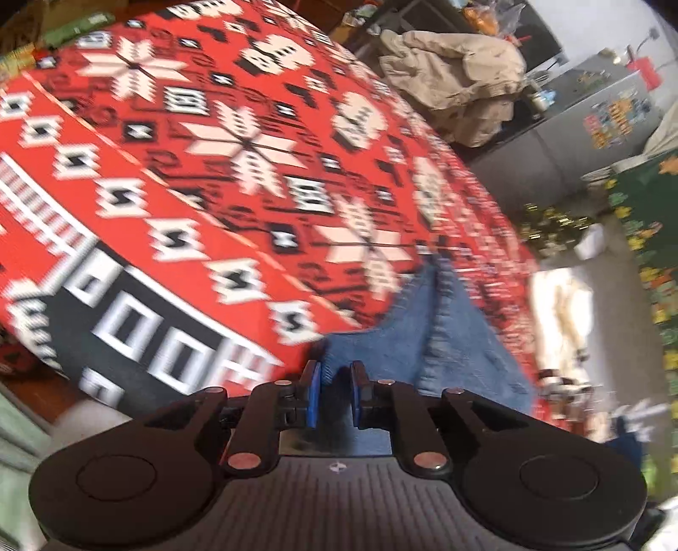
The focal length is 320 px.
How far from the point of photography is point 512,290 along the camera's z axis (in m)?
0.47

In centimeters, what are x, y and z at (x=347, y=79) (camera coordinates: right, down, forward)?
(1.3, -30.3, 36.5)

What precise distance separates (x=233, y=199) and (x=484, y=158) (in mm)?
1724

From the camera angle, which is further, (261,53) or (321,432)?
(261,53)

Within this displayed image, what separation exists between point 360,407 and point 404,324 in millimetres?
140

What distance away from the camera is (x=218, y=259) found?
0.18 m

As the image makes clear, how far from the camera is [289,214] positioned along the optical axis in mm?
222

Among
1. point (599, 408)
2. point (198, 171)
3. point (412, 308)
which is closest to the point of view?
point (198, 171)

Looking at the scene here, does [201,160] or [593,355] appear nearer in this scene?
[201,160]

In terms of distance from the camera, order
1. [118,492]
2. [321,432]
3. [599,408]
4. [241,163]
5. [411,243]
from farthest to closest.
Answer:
1. [599,408]
2. [411,243]
3. [241,163]
4. [321,432]
5. [118,492]

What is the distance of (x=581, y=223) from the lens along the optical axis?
126.1 cm

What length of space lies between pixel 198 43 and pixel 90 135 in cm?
17.0

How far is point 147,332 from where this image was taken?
13.8 centimetres

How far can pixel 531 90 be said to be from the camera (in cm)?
117.0

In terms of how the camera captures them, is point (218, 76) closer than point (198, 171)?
No

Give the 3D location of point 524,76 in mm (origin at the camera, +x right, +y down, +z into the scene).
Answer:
(685, -812, 797)

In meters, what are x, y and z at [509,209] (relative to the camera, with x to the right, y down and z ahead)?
(1.017, -0.520, 1.635)

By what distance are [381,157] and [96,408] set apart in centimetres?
35.1

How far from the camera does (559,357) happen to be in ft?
1.53

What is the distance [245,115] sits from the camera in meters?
0.23

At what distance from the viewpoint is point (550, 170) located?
1370 mm

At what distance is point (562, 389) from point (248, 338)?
0.54m

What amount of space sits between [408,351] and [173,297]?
166mm
